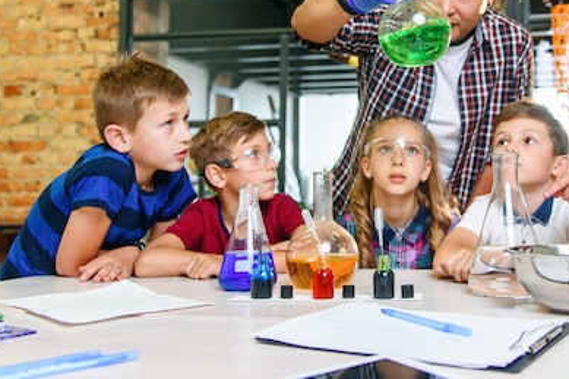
**Question:** Could you tell me the width of the blue pen at [429, 322]?
**Answer:** Just about 0.01 m.

**Question:** How far off is the blue pen at [429, 322] from whoever took this picture?
**Answer:** Approximately 1.30 m.

**Question:** I want to know how far the clipboard at [419, 337] is from the camera.
**Answer:** 1.26 m or so.

**Question:** depth of the clear glass flask at [502, 233]
**Answer:** It's about 1.55 m away.

**Question:** Roughly how long would you say the clear glass flask at [502, 233] is?
**Answer:** Roughly 0.20 m at its longest.

